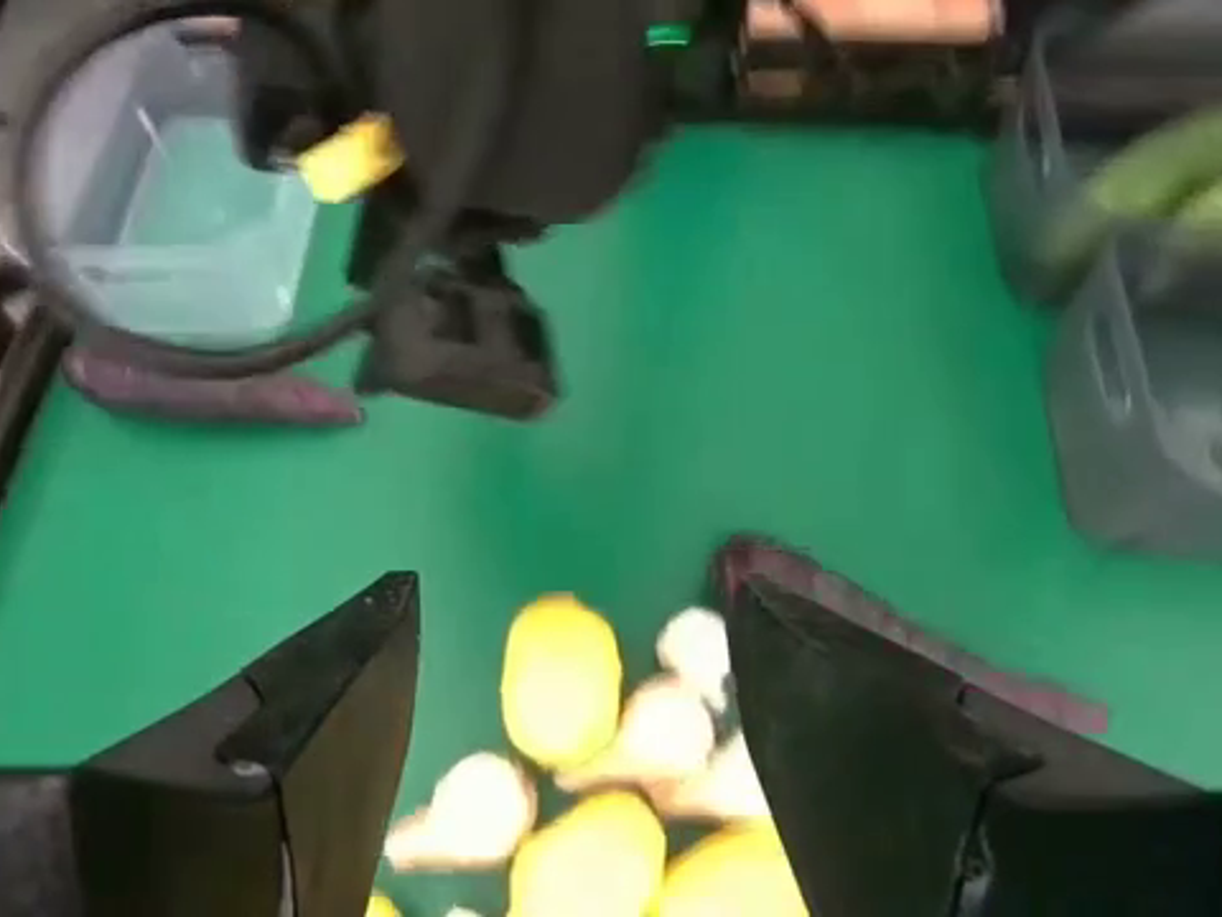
the lemon width, estimated: 0.050 meters
the lemon estimated length: 0.072 meters
